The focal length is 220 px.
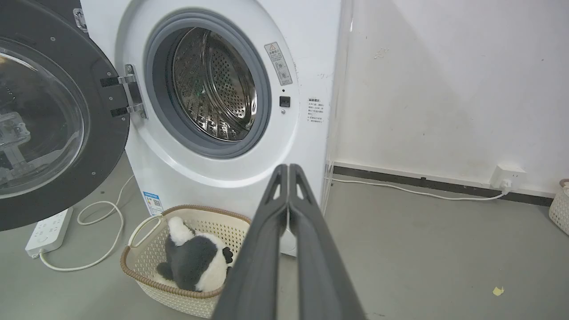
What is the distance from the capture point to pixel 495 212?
2.692ft

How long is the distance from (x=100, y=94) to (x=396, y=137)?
98.8 centimetres

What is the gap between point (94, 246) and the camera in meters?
0.70

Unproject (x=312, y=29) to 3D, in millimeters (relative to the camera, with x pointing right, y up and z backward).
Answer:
(48, 213, -364)

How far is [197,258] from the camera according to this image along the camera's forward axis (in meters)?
0.53

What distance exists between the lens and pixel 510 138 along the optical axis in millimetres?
788

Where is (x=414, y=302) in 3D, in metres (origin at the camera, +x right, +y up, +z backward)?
(0.340, -0.378, -0.549)

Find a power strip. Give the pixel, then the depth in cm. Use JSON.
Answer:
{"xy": [47, 230], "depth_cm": 72.1}

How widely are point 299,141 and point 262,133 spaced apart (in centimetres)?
9.9

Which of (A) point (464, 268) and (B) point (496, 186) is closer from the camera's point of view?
(A) point (464, 268)

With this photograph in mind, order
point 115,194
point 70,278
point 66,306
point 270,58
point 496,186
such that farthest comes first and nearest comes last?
point 115,194
point 496,186
point 70,278
point 66,306
point 270,58

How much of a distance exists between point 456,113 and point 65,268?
4.640 feet

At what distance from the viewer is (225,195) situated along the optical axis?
0.61m

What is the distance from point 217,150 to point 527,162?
3.752 feet

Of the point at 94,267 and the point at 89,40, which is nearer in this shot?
the point at 89,40

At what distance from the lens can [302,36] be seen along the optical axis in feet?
1.22

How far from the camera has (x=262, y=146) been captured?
0.52 metres

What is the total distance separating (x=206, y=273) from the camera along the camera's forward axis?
512mm
